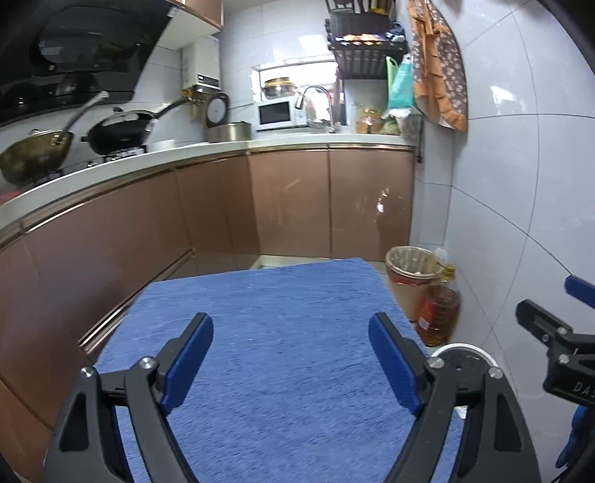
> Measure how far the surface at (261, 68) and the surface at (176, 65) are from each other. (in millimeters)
roughly 689mm
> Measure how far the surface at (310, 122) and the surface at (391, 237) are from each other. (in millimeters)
roughly 986mm
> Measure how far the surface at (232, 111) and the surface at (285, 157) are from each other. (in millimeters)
roughly 910mm
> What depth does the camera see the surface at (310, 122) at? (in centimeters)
About 154.0cm from the camera.
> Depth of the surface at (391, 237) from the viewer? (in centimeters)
That's 125.6cm.
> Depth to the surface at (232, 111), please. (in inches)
Approximately 66.1in.
